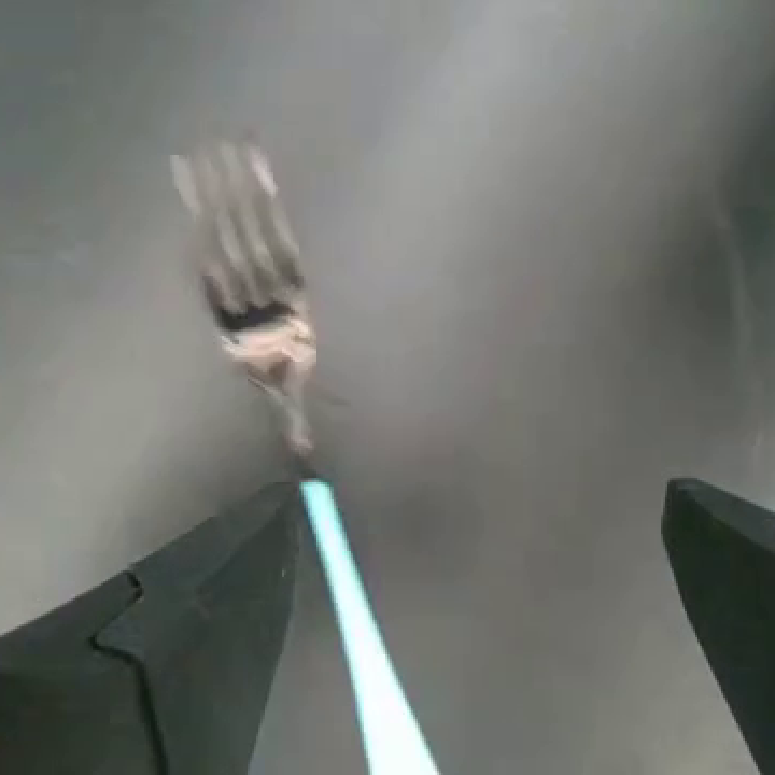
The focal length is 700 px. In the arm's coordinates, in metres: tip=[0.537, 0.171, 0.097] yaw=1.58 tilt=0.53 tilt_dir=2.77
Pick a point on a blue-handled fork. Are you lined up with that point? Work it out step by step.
Blue-handled fork: at (341, 569)
Going straight down, the gripper lands at: (419, 508)
Offset right in the image: about -0.018 m
Offset up in the image: about -0.014 m
Image right, in the arm's axes = (cos(yaw), sin(yaw)) = (cos(1.58), sin(1.58)) = (-0.009, 1.000)
Image up, in the arm's axes = (-sin(yaw), cos(yaw)) = (-1.000, -0.009)
Move = offset right * image right + offset up * image up = -0.018 * (-0.009, 1.000) + (-0.014) * (-1.000, -0.009) = (0.014, -0.018) m
Target = tip + move = (0.537, 0.171) + (0.014, -0.018) = (0.551, 0.153) m
Length of the move = sqrt(0.014^2 + (-0.018)^2) = 0.023 m
Lined up (within 0.02 m)? 0.023 >= 0.02, so no
